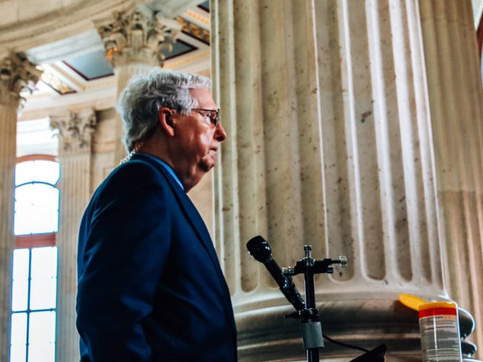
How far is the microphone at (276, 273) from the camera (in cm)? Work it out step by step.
Edge pixels: (251, 238), (305, 310)
Physical span across the view ≈ 23.5 cm
Apparent span = √((305 - 251)² + (310 - 238)²) = 90 px
Focal length ≈ 900 px
Depth = focal length · physical span / apparent span = 900 · 23.5 / 90 = 235.0 cm
